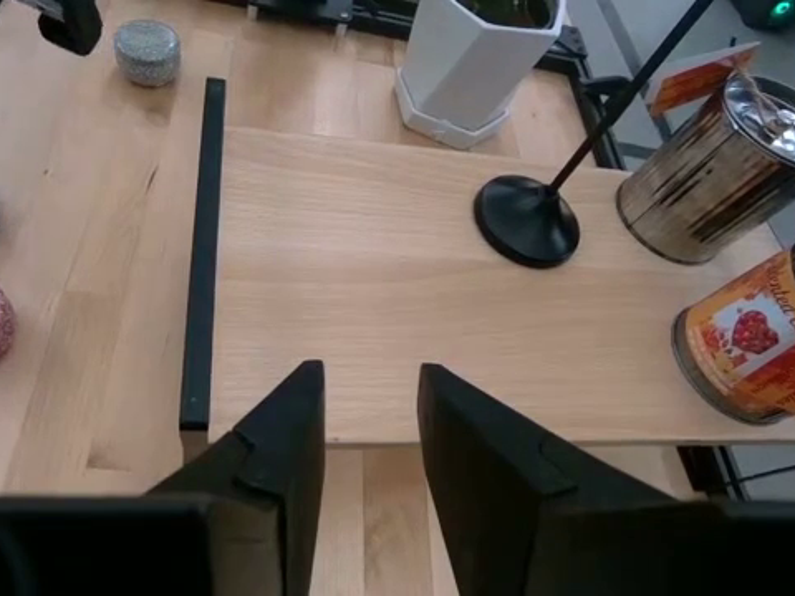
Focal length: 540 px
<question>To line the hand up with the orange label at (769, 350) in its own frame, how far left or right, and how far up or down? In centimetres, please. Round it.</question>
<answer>It's 20 centimetres to the right and 6 centimetres down in the gripper's frame.</answer>
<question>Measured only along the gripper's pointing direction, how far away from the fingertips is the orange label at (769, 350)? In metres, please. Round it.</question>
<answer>0.14 metres from the fingertips.</answer>
